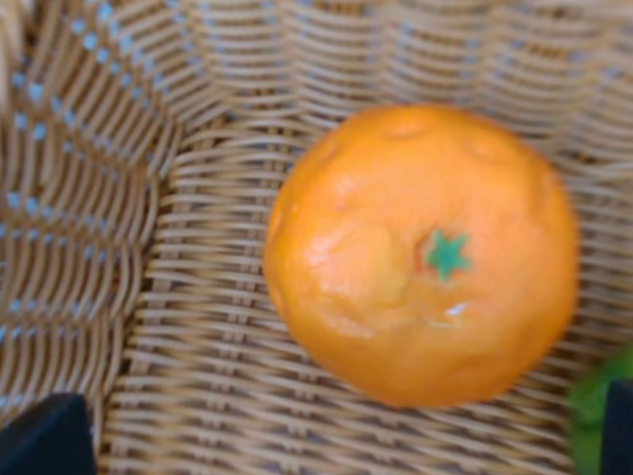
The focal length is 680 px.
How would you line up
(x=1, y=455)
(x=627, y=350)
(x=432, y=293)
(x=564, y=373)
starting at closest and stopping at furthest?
(x=1, y=455) < (x=432, y=293) < (x=627, y=350) < (x=564, y=373)

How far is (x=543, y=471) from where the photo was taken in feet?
0.667

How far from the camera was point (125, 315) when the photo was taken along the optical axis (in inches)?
8.65

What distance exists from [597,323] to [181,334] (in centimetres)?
13.4

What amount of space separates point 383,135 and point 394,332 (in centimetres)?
5.1

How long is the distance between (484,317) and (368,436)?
0.075m

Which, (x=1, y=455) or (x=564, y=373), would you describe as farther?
(x=564, y=373)

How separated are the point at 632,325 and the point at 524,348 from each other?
0.239 ft

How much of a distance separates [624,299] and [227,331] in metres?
0.128

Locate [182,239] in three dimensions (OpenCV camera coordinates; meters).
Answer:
(-0.045, 0.001, 0.227)

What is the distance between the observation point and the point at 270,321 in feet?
0.728

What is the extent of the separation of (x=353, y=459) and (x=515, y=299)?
0.084 metres

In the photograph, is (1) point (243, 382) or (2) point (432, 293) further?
(1) point (243, 382)

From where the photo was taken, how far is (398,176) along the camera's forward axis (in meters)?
0.165

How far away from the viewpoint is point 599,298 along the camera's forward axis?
0.715 ft

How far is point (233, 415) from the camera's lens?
0.217 metres

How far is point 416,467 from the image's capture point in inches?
8.26

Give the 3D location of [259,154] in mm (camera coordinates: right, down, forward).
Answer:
(-19, -28, 230)

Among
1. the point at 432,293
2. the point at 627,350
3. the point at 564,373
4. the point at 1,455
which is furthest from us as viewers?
the point at 564,373

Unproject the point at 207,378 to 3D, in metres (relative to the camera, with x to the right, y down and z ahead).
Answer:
(-0.035, 0.046, 0.219)

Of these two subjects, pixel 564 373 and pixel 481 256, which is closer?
pixel 481 256

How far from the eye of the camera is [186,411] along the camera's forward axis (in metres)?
0.217

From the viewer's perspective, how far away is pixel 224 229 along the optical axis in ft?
0.745
